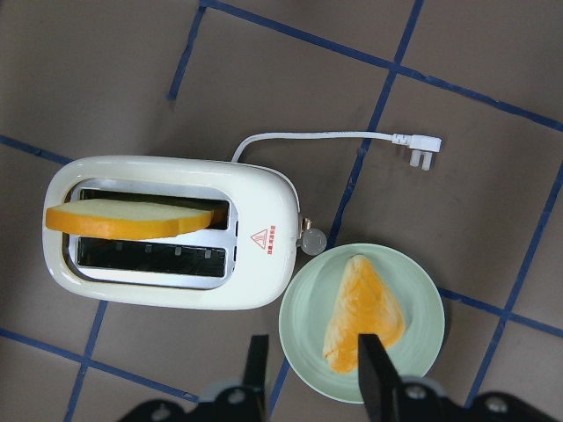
The surface at x=502, y=249 is how far from the camera?
Depth: 0.498m.
Checking: how far is the surface at x=258, y=288 from my camera right now?
Roughly 0.352m.
Which of the surface at x=31, y=192 or the surface at x=223, y=250 is the shorter distance from the camera?
the surface at x=223, y=250
